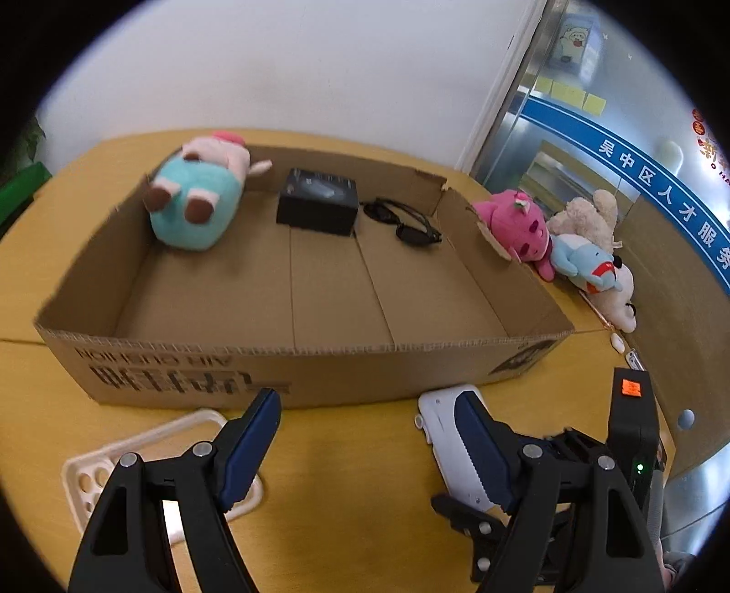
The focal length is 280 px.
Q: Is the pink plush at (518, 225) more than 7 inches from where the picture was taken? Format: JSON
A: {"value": true}
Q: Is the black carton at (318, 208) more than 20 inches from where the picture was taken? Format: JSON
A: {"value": false}
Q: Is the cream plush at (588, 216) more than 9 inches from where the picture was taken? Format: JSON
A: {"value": true}
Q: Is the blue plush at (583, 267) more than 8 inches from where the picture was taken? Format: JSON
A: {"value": true}
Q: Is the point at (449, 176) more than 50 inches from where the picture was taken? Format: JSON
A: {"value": false}
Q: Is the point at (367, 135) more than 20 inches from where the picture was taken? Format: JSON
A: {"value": true}
